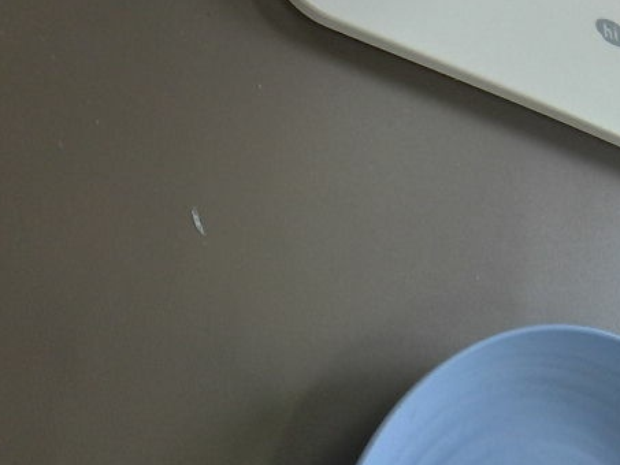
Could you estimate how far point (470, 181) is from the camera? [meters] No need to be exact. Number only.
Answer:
0.30
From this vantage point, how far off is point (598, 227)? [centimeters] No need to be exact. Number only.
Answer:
32
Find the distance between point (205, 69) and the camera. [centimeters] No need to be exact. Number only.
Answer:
27
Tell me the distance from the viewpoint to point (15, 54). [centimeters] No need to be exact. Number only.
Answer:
24
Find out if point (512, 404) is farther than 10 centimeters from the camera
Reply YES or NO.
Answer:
YES
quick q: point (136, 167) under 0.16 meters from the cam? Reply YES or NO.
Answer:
NO
